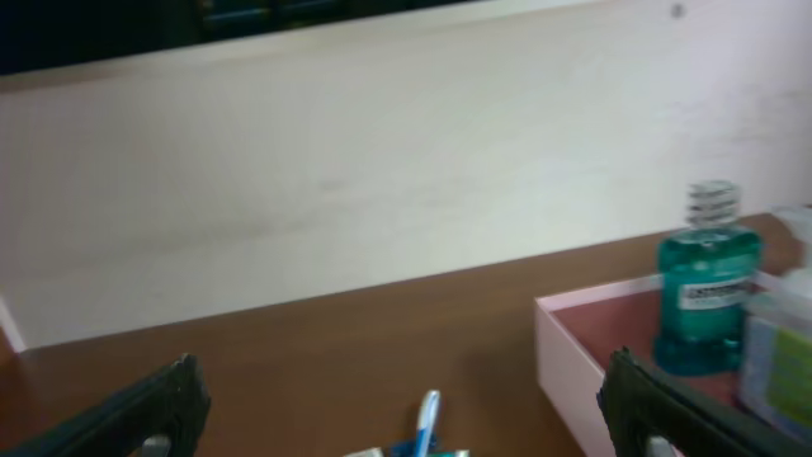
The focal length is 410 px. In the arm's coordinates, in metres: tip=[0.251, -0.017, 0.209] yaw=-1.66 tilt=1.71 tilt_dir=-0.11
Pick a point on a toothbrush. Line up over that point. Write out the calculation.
Toothbrush: at (429, 406)
Spot straight below the gripper: below the picture
Offset right in the picture ≈ -0.010 m
Offset up in the picture ≈ 0.210 m
Picture right, in the arm's axes = (cos(yaw), sin(yaw)) = (cos(-1.66), sin(-1.66)) = (-0.089, -0.996)
Picture up, in the arm's axes = (-sin(yaw), cos(yaw)) = (0.996, -0.089)
Move = offset right × picture right + offset up × picture up = -0.010 × (-0.089, -0.996) + 0.210 × (0.996, -0.089) = (0.210, -0.009) m
Target = tip + move = (0.251, -0.017) + (0.210, -0.009) = (0.461, -0.026) m
Distance to move = √(0.210² + (-0.009)²) = 0.210 m
Lined up before the move (within 0.02 m)? 0.210 ≥ 0.02, so no
